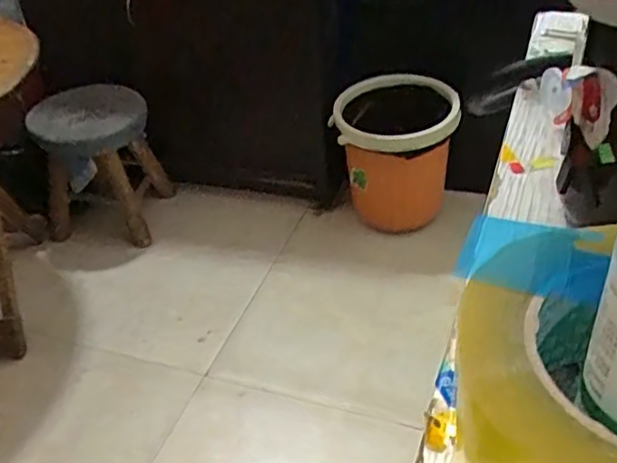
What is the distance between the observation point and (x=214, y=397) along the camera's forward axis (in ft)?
3.79

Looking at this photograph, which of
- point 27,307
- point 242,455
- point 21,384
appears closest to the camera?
point 242,455

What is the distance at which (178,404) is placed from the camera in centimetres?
115.7

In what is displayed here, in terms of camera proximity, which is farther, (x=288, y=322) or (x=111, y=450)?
(x=288, y=322)

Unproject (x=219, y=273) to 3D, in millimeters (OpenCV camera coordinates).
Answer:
(-195, 92, 1404)

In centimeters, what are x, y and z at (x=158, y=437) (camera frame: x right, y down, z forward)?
(-26.0, 35.6, 111.5)

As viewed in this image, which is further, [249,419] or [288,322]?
[288,322]

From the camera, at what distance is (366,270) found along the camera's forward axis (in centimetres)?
139.6

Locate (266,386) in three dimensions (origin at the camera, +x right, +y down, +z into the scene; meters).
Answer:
(-0.078, 0.285, 1.187)

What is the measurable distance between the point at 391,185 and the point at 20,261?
0.87m

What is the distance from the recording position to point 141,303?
1358 mm

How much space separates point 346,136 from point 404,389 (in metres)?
0.53

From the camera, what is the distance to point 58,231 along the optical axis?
1.50 metres

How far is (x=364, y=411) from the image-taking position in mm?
1141

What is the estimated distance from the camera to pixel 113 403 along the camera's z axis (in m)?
1.19

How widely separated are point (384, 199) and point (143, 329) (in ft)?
1.94

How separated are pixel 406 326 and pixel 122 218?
0.69m

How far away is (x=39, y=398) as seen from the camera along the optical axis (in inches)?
48.19

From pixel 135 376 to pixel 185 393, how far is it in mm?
115

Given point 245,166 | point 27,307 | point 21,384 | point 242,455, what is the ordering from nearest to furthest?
point 242,455 → point 21,384 → point 27,307 → point 245,166

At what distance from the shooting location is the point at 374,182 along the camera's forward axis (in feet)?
4.66

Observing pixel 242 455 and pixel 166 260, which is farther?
pixel 166 260

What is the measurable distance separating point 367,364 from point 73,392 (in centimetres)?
55.6
